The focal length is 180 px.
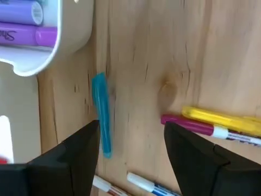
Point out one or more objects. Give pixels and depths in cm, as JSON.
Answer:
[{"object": "teal marker", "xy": [101, 113], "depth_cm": 16.5}]

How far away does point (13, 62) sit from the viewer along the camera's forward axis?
0.095 m

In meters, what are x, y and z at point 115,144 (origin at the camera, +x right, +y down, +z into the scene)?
(-0.016, 0.047, 0.181)

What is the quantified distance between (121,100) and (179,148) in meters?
0.089

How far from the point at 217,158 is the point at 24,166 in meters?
0.062

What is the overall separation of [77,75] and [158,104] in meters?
0.081

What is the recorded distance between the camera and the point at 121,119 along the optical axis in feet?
0.567

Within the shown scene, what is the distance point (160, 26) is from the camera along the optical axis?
14.8 centimetres

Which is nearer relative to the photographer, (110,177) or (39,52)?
(39,52)

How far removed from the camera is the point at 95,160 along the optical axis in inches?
3.65

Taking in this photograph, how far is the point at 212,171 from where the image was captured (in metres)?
0.064

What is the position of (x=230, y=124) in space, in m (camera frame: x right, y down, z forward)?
(0.088, 0.024, 0.160)

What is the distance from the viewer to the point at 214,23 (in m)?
0.146

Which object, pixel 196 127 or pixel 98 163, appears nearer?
pixel 196 127

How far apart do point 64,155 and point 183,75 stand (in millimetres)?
127

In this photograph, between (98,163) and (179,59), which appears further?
(98,163)

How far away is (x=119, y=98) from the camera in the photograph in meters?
0.167

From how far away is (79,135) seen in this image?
79 mm
